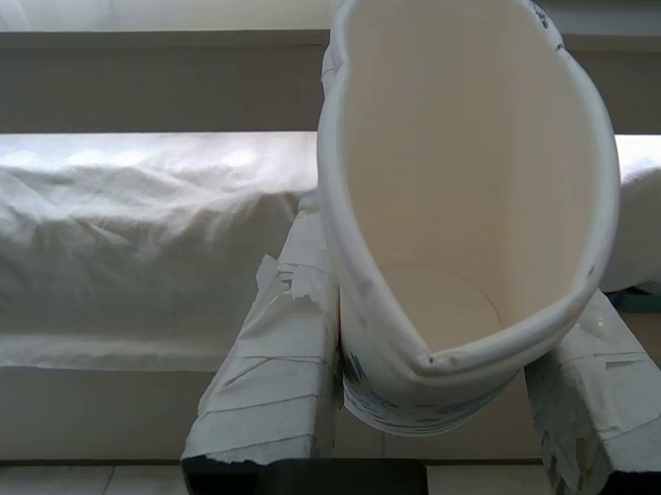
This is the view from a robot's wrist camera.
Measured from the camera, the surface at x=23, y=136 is 90.0 centimetres away.
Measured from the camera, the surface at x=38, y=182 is 85.2 centimetres away.
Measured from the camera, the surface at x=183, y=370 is 82.3 centimetres away.
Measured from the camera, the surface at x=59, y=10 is 51.9 centimetres away.
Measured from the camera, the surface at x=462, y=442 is 96.0 centimetres away.
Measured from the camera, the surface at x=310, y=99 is 50.1 centimetres away.
